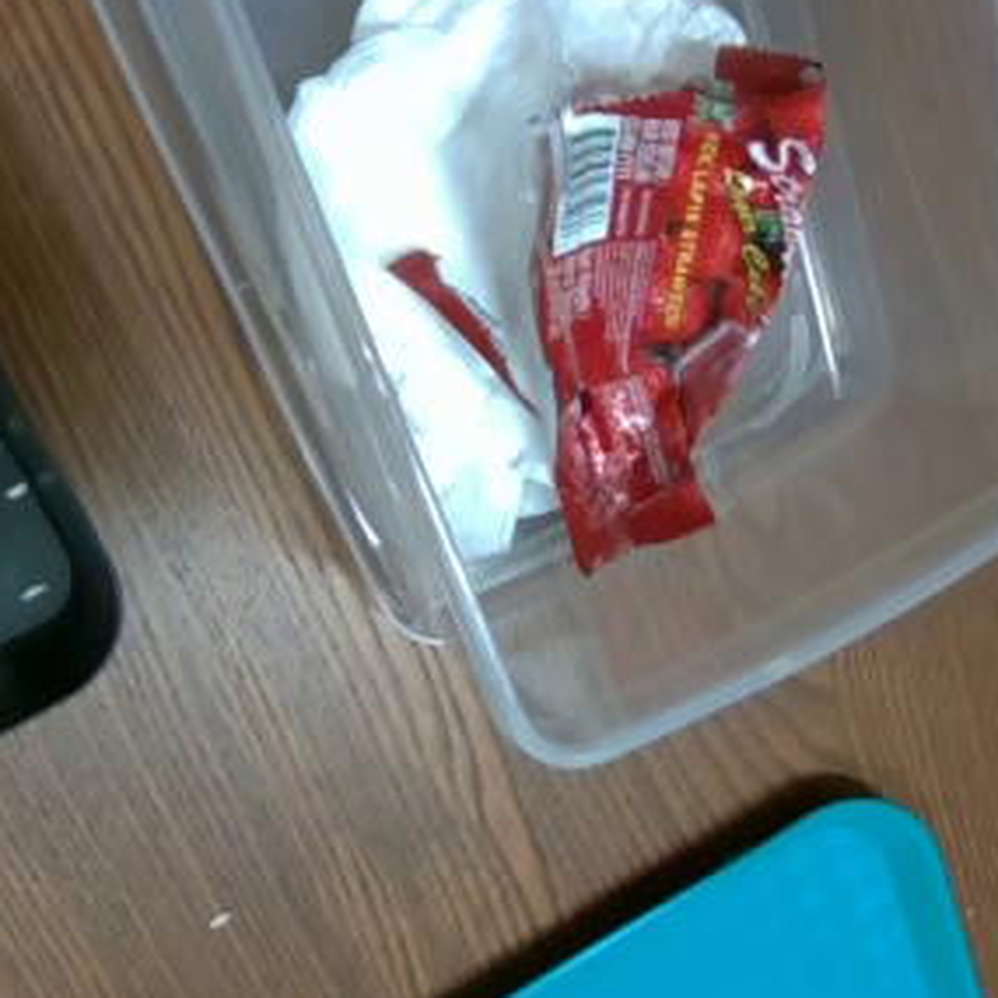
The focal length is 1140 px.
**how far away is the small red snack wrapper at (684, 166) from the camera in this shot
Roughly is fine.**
about 267 millimetres

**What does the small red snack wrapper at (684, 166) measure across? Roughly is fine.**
about 60 millimetres

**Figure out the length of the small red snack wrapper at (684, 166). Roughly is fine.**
about 113 millimetres

